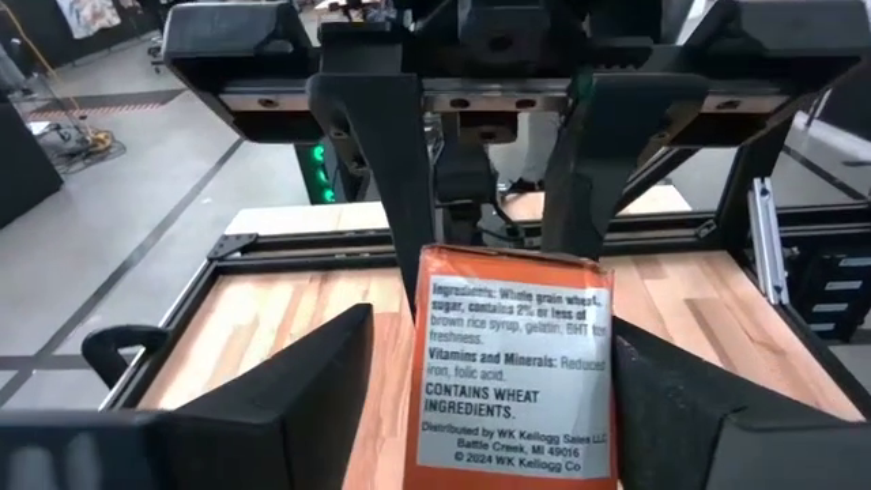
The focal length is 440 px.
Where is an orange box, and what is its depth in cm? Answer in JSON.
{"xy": [512, 399], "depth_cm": 7.7}
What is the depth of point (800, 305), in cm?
64.7
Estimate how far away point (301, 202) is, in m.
2.640
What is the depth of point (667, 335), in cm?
50.0
